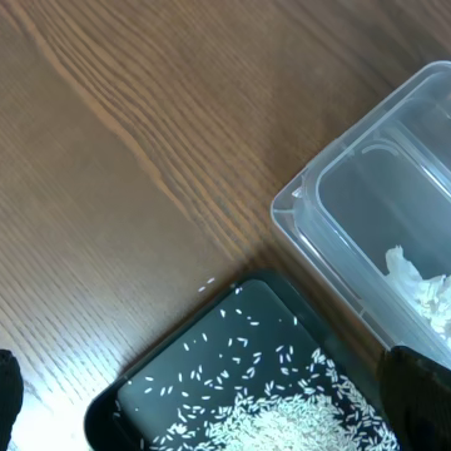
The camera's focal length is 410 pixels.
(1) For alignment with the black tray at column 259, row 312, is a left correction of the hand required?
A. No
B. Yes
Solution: A. No
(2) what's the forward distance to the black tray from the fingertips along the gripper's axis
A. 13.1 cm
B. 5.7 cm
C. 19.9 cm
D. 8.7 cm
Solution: C. 19.9 cm
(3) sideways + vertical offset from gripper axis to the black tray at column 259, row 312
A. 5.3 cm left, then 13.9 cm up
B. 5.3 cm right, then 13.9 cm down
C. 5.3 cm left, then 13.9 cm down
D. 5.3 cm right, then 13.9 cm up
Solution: B. 5.3 cm right, then 13.9 cm down
